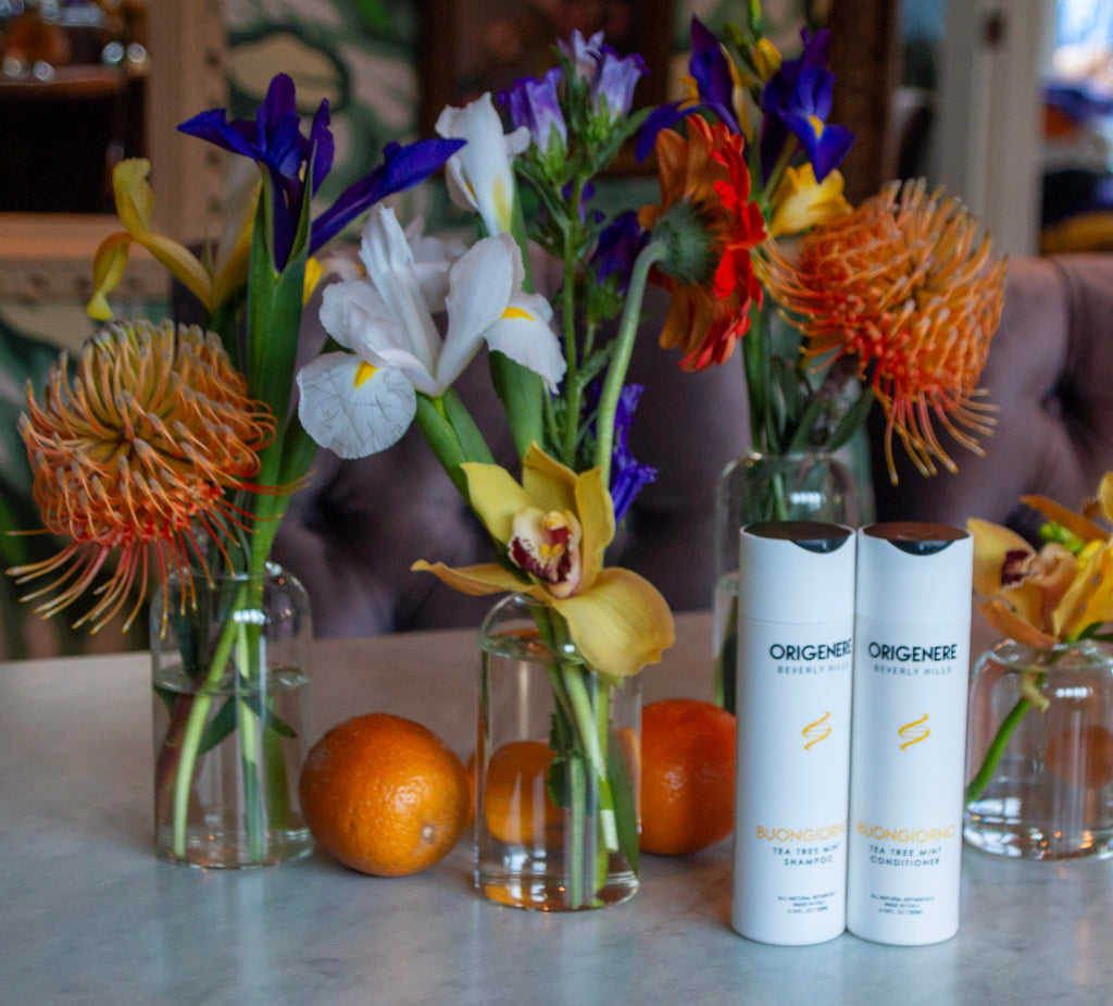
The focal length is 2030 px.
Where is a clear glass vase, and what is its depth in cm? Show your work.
Pixel: (553, 768)
Edge pixels: (530, 598), (568, 910)
Size in pixels = sqrt((568 - 530)**2 + (910 - 598)**2) = 314 px
Physical size ~ 14.0 cm
Depth = focal length * physical size / size in pixels = 2030 * 14.0 / 314 = 90.5 cm
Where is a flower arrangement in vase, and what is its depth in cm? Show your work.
Pixel: (203, 475)
Edge pixels: (176, 860), (282, 75)
Size in pixels = sqrt((282 - 176)**2 + (860 - 75)**2) = 792 px
Physical size ~ 35.1 cm
Depth = focal length * physical size / size in pixels = 2030 * 35.1 / 792 = 90.0 cm
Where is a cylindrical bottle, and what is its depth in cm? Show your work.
Pixel: (791, 732)
Edge pixels: (788, 943), (798, 521)
Size in pixels = sqrt((798 - 788)**2 + (943 - 521)**2) = 422 px
Physical size ~ 17.7 cm
Depth = focal length * physical size / size in pixels = 2030 * 17.7 / 422 = 85.1 cm
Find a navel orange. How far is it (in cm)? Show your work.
Pixel: (385, 795)
Edge pixels: (305, 760), (463, 829)
Size in pixels = sqrt((463 - 305)**2 + (829 - 760)**2) = 172 px
Physical size ~ 7.9 cm
Depth = focal length * physical size / size in pixels = 2030 * 7.9 / 172 = 93.2 cm
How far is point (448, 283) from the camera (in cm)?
86.0
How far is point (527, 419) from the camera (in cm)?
88.2
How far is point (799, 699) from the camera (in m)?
0.845
